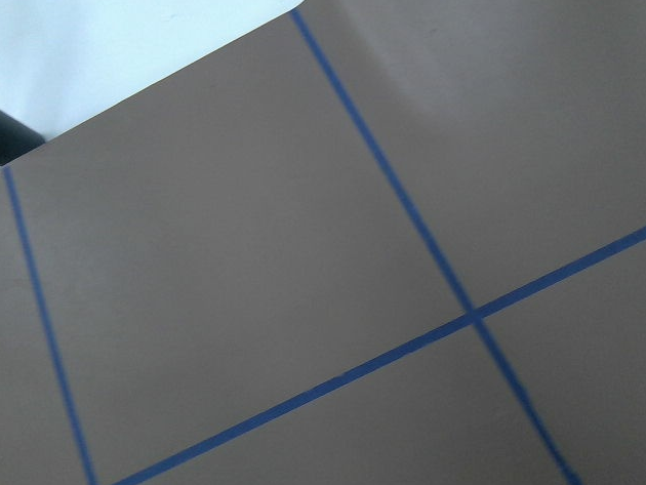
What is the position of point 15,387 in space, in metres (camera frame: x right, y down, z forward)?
(-0.325, 0.153, 0.503)

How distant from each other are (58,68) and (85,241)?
378 mm

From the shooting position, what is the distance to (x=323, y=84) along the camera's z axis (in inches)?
20.55

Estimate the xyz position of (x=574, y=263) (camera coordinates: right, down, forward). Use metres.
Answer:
(0.222, 0.018, 0.419)

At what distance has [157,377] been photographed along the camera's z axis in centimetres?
47.2

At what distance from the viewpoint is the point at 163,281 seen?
49.9 cm

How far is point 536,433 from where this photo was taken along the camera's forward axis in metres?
0.391

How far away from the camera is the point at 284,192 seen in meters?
0.497

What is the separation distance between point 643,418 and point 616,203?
0.600 ft

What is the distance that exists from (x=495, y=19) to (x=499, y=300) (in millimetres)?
296

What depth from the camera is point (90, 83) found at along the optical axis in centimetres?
72.7

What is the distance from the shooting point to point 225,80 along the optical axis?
21.67 inches

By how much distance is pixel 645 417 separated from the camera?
0.377m

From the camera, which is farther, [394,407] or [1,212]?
[1,212]

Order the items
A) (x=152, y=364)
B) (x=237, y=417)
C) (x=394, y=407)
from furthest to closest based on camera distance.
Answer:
(x=152, y=364)
(x=237, y=417)
(x=394, y=407)

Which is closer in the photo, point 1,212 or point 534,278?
point 534,278

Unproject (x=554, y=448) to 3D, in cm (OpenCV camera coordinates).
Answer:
(18.8, 16.8, 38.5)

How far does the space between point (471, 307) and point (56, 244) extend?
1.478ft

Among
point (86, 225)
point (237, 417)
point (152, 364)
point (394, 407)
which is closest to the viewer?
point (394, 407)

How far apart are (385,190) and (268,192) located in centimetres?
12.2

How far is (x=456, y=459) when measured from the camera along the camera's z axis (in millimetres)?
397

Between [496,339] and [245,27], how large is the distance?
21.87 inches

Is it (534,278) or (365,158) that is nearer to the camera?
(534,278)
